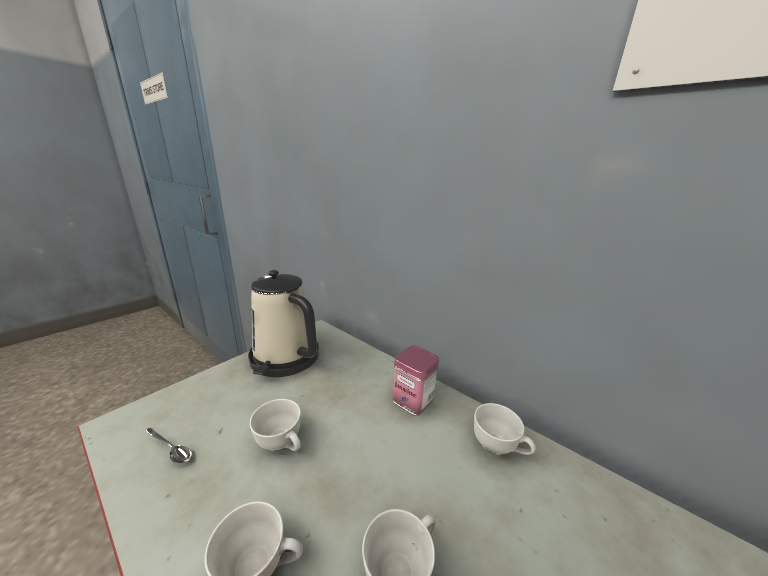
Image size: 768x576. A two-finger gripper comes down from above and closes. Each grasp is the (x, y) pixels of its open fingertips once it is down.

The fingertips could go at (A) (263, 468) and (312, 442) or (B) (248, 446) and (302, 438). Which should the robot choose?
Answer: B

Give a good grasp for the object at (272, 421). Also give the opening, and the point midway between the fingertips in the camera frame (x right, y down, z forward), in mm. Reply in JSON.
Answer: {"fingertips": [[256, 453], [302, 428]], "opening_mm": 83, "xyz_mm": [-184, 271, 522]}

